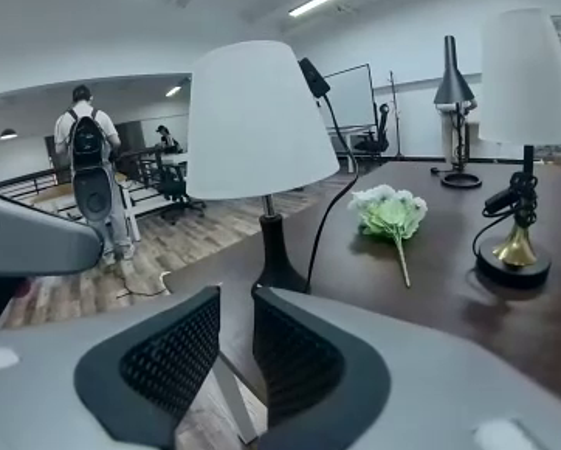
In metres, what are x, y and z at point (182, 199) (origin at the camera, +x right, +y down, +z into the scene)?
(-1.348, -0.324, 3.032)

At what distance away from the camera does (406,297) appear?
34.1 centimetres

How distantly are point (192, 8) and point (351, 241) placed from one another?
4479 millimetres

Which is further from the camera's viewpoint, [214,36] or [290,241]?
[214,36]

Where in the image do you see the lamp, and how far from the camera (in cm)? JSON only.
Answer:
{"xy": [261, 124], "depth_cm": 22.8}

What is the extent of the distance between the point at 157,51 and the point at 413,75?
408.4cm

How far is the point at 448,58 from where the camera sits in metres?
0.603

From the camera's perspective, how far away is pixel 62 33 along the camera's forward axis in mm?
1577

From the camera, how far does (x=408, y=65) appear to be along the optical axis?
120.57 inches

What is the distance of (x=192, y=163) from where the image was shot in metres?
0.267

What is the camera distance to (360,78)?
2896 mm

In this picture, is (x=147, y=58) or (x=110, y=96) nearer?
(x=147, y=58)

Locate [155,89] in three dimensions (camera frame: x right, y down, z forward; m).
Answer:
(-2.563, -2.762, 3.880)

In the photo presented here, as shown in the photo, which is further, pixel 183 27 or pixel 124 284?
pixel 183 27

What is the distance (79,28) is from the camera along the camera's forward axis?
1.702m

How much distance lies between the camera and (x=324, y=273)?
1.395 ft

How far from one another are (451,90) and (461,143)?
0.670 feet

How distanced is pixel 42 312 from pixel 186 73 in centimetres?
367.9
